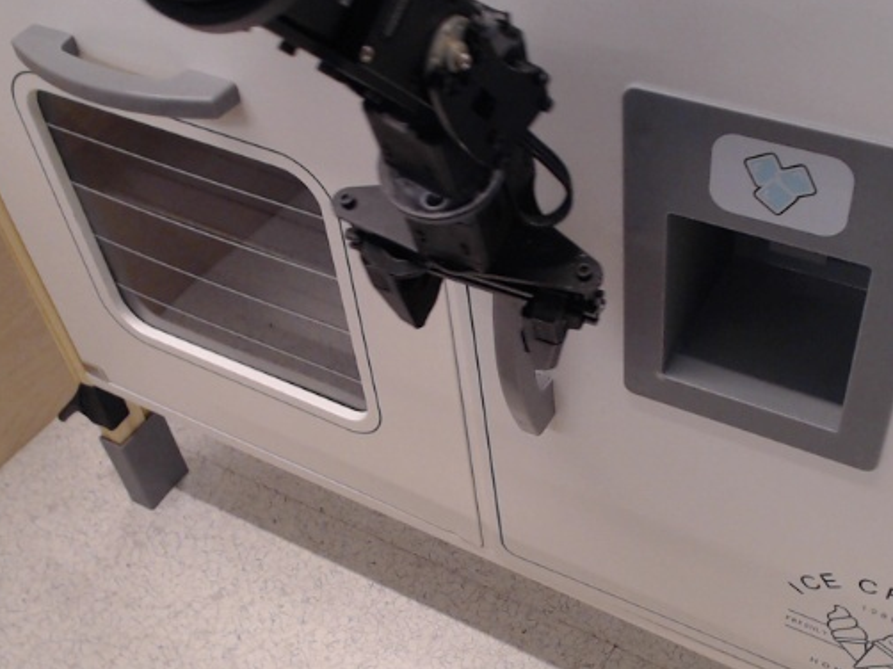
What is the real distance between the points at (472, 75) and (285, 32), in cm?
6.5
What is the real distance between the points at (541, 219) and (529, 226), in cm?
0.5
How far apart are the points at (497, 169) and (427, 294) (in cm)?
12.3
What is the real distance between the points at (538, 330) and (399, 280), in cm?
5.8
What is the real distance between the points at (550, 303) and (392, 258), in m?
0.063
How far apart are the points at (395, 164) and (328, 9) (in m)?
0.098
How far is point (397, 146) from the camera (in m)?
0.318
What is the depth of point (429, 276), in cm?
43.5
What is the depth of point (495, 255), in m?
0.374
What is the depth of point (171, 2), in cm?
21.1
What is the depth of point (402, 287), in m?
0.412
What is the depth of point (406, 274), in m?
0.411
